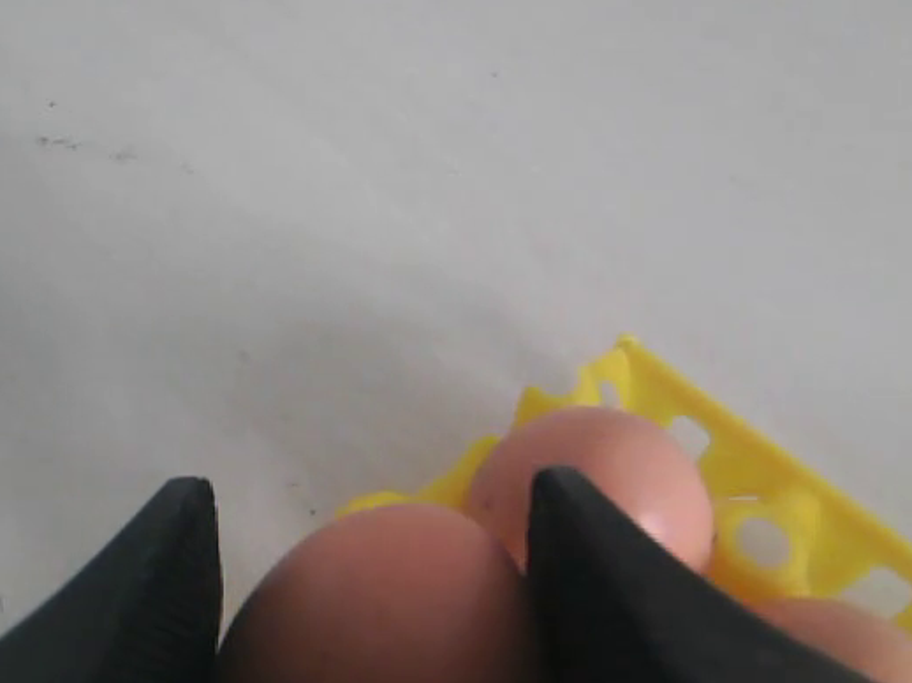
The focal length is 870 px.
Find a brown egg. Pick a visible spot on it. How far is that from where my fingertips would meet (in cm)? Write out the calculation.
Where the fingertips would meet: at (371, 540), depth: about 12.0 cm
Brown egg: at (388, 639), depth: about 9.4 cm
Forward = object depth - fingertip depth = 9.4 - 12.0 = -2.6 cm
Right of the fingertips: about 0.1 cm
Down from the fingertips: about 0.3 cm
Distance = sqrt(forward^2 + right^2 + down^2) = sqrt((-2.6)^2 + 0.1^2 + 0.3^2) = 2.6 cm
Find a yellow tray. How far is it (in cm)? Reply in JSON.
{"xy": [833, 550], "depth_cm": 18.2}
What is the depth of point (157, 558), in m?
0.09
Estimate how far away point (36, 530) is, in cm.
21.8
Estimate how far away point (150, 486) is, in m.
0.22
